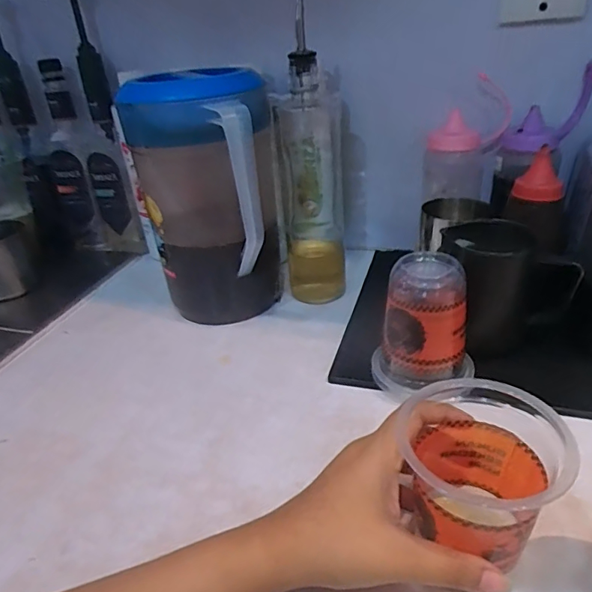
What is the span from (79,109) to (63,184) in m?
0.117

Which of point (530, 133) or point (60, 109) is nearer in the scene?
point (530, 133)

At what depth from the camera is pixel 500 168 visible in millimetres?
560

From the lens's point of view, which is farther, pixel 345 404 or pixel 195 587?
pixel 345 404

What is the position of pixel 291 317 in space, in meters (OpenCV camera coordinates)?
(-0.005, 0.026, 0.587)

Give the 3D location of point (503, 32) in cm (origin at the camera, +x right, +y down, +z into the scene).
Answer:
(23.2, -29.5, 54.7)

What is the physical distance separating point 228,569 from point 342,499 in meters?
0.069

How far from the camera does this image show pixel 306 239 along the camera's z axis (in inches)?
24.18

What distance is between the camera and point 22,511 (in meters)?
0.373

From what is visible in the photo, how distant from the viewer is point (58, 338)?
58.7cm

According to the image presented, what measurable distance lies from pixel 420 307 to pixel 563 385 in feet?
0.607

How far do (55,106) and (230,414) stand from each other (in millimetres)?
566

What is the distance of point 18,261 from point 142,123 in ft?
1.097

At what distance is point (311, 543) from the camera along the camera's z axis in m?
0.258

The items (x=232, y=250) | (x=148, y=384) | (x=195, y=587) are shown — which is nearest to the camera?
(x=195, y=587)

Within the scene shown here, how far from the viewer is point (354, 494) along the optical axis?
0.272 meters

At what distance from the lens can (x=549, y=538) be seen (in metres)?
0.320

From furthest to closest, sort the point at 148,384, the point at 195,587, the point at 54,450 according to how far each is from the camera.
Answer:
1. the point at 148,384
2. the point at 54,450
3. the point at 195,587

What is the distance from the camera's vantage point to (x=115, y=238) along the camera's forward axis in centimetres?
81.9

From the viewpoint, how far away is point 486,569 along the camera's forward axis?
0.856 feet

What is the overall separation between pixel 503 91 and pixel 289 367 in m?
0.404

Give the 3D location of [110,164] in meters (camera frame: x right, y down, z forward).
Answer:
(-0.268, -0.190, 0.705)

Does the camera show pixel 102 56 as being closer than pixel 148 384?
No
